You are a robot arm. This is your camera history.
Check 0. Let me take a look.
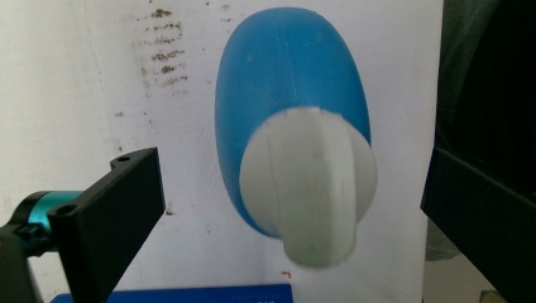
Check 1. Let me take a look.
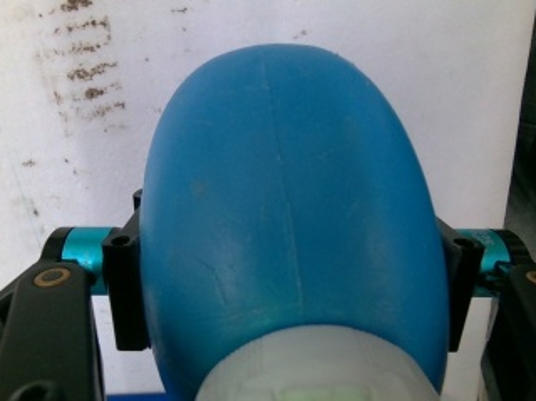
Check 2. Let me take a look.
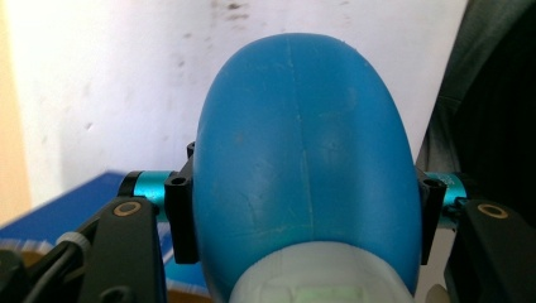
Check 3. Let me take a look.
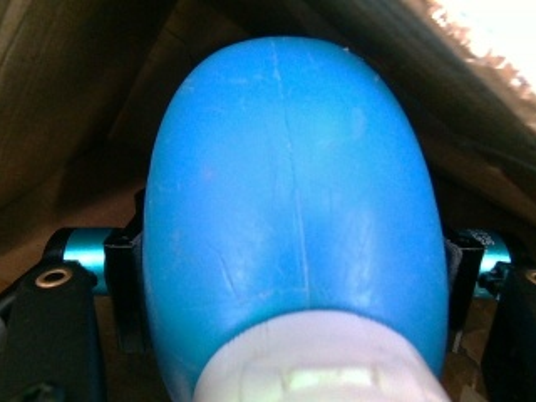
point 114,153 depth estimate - 0.187 meters.
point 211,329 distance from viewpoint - 0.064 meters.
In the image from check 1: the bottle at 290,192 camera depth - 0.073 meters.
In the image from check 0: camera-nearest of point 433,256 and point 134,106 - Point 134,106.
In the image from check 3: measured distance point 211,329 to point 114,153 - 0.151 meters.
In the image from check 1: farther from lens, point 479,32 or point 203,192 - Point 479,32.
